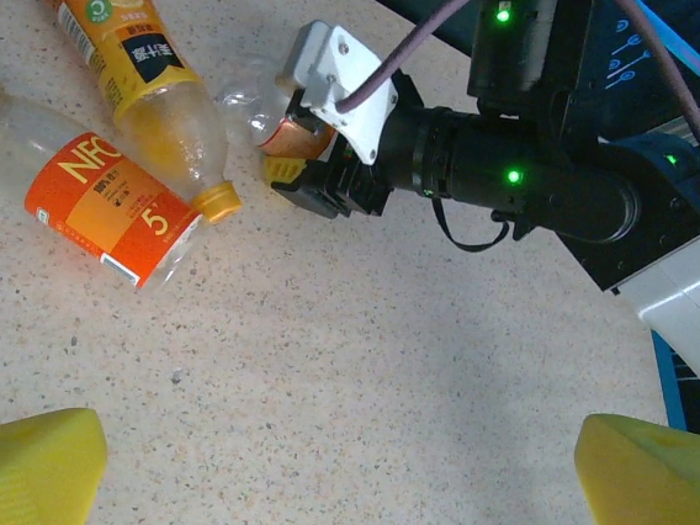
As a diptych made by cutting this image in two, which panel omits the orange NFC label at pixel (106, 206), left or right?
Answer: right
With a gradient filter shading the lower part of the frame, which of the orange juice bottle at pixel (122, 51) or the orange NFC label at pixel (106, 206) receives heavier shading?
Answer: the orange NFC label
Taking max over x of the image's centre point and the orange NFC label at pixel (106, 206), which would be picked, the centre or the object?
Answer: the centre
